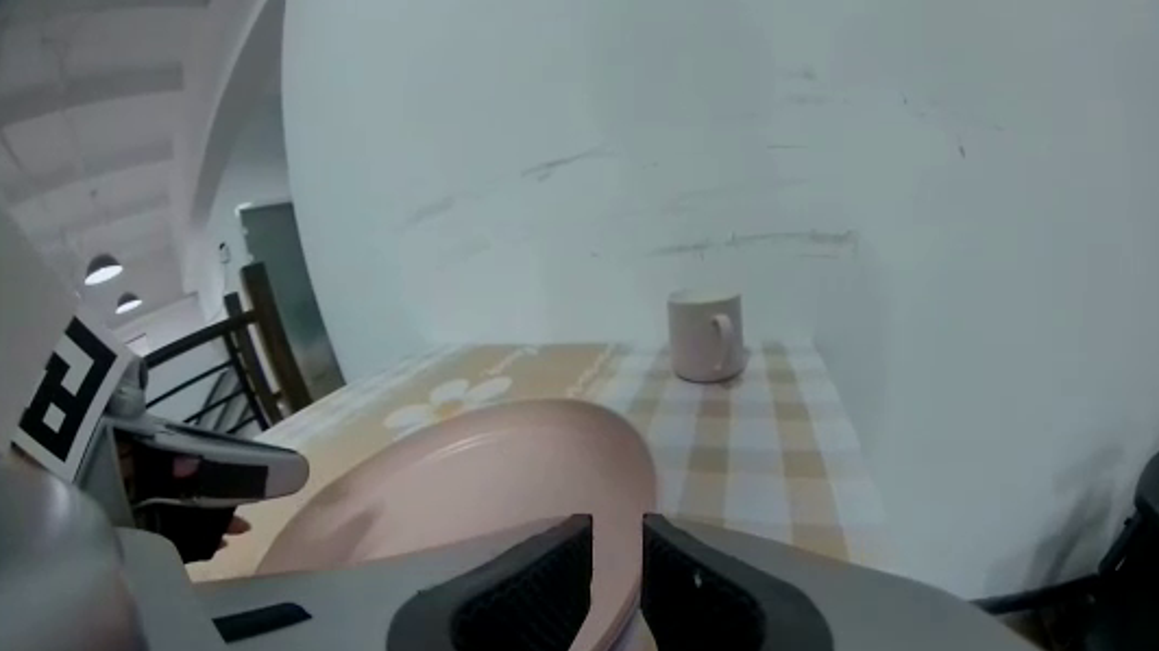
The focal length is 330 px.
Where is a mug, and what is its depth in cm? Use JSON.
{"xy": [702, 325], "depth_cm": 32.9}
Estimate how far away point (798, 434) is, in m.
0.248
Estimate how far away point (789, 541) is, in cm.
16.3
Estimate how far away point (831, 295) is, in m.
0.383
